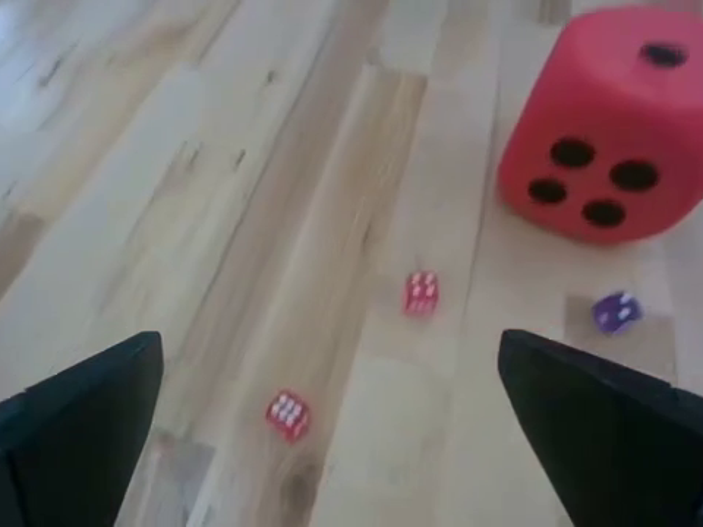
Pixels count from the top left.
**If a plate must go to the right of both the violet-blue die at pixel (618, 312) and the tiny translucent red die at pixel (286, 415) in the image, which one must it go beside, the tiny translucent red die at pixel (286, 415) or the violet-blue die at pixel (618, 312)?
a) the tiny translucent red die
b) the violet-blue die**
b

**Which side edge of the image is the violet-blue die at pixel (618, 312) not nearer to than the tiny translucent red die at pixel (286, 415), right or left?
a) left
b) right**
a

